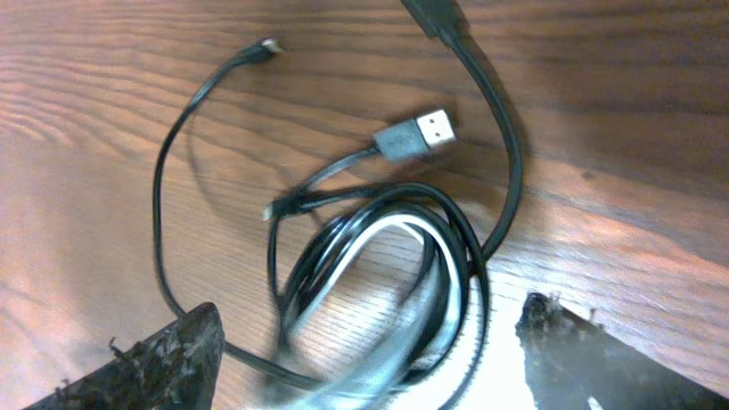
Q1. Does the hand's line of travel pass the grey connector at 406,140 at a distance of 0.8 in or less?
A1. No.

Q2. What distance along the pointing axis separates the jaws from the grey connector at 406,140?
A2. 0.085 m.

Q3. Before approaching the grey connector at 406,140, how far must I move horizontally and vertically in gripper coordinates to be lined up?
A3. 0.019 m right, then 0.029 m up.

